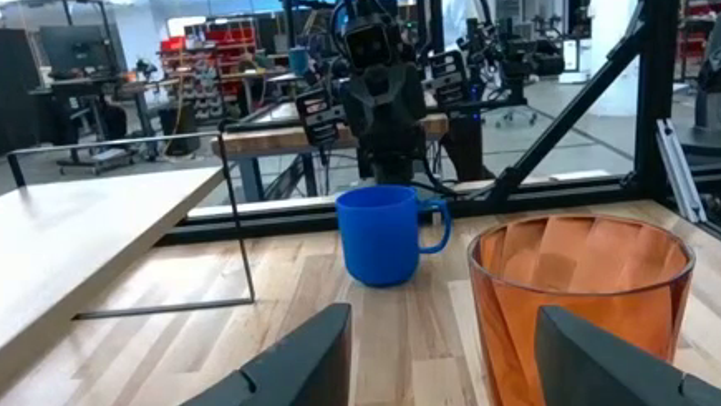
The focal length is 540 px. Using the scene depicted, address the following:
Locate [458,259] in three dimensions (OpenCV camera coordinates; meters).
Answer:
(0.115, 0.066, 0.621)

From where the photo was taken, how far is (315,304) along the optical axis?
55.9 cm

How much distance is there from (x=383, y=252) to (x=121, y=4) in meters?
5.242

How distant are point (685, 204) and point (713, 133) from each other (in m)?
2.067

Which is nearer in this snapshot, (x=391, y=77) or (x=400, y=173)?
(x=391, y=77)

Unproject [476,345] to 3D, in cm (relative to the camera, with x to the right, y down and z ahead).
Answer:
(10.0, 12.2, 44.8)

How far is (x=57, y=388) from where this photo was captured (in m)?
0.468

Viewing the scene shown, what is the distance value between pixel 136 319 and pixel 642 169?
2.209 feet

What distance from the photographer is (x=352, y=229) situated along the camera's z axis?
56.3 cm

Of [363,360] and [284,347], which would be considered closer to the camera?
[284,347]

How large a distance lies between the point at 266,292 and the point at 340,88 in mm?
254

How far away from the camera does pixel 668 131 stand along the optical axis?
27.52 inches

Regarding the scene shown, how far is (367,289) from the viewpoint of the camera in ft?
1.898

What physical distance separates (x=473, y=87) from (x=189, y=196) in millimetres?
320

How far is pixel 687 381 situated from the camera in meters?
0.066

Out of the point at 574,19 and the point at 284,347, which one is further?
the point at 574,19

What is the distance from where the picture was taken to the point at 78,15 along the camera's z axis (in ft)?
16.169

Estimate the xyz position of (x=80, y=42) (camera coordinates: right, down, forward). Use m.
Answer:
(-2.412, -1.385, 4.925)

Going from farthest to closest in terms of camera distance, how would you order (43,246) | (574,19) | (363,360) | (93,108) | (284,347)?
(93,108)
(574,19)
(363,360)
(43,246)
(284,347)

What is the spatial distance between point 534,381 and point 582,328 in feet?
0.450

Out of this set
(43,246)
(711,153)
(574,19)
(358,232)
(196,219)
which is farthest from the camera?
(574,19)

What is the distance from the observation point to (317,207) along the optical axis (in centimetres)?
82.2

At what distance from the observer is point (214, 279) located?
2.145 feet
